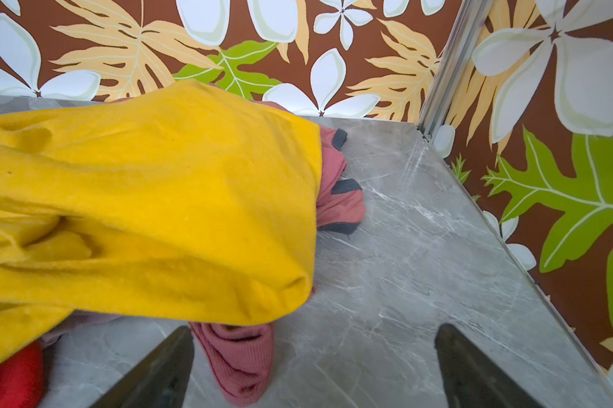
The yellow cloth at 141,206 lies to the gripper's left.
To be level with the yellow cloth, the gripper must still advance 4.5 cm.
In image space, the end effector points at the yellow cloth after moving up.
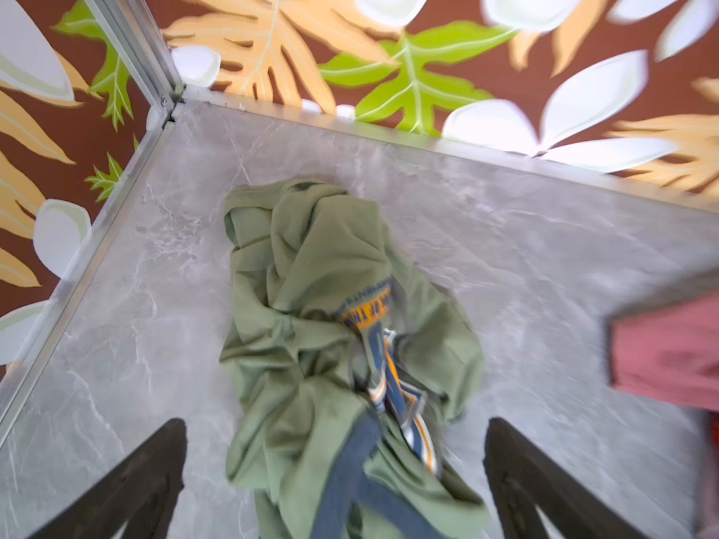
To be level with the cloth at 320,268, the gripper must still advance 12.8 cm.
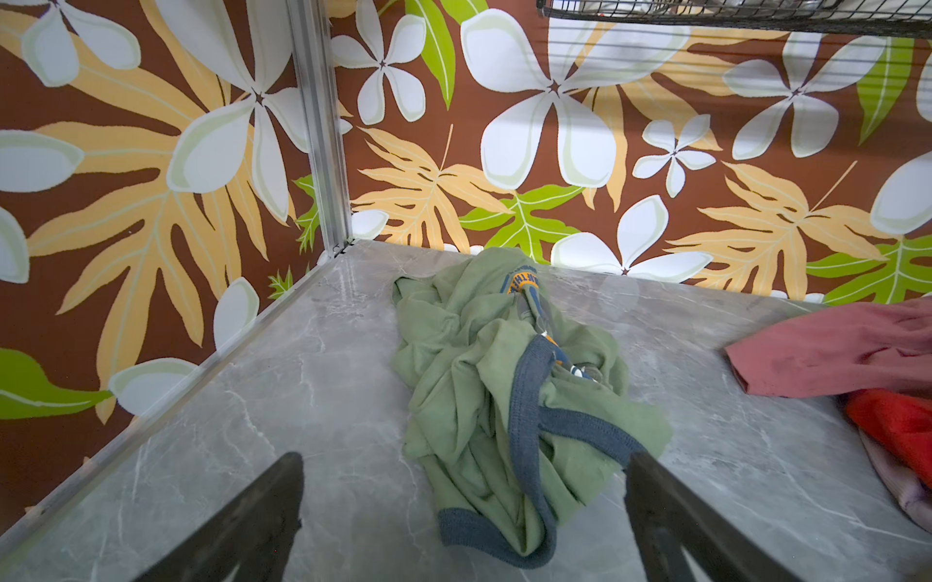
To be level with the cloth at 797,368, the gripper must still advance 17.8 cm.
